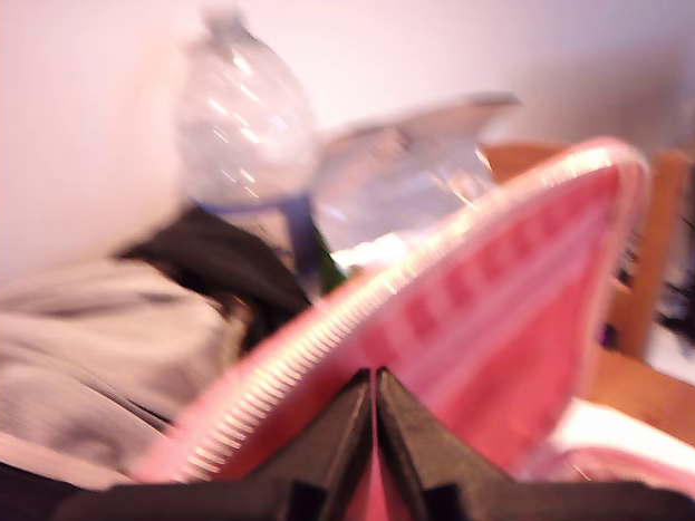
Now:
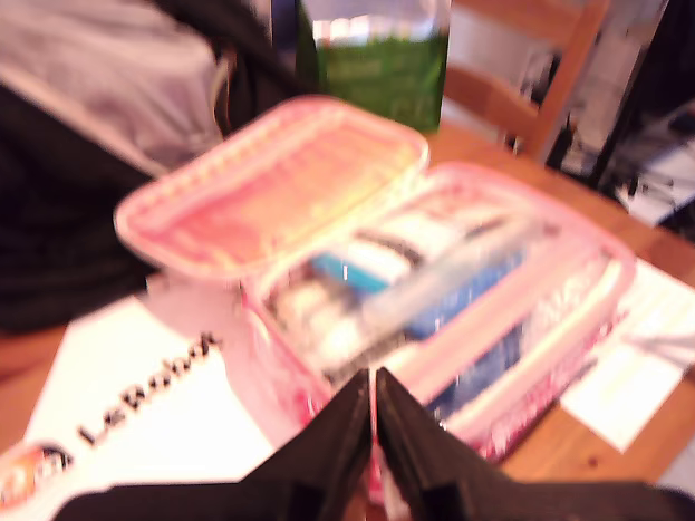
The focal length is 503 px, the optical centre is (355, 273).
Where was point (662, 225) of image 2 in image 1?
out of view
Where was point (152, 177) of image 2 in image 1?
hidden
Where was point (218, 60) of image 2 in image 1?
[228, 320]
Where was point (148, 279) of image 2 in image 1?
out of view
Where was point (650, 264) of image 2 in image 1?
out of view
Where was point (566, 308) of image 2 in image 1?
out of view
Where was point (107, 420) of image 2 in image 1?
out of view
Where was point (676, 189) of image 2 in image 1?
out of view
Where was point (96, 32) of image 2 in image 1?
[76, 322]
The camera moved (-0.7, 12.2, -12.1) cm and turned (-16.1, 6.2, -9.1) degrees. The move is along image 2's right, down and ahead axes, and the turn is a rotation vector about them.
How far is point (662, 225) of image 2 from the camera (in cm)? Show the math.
In image 1: out of view, so can't triangulate
Estimated depth: about 121.7 cm
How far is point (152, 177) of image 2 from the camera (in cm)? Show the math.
In image 1: hidden, so can't triangulate
Estimated depth: about 48.4 cm
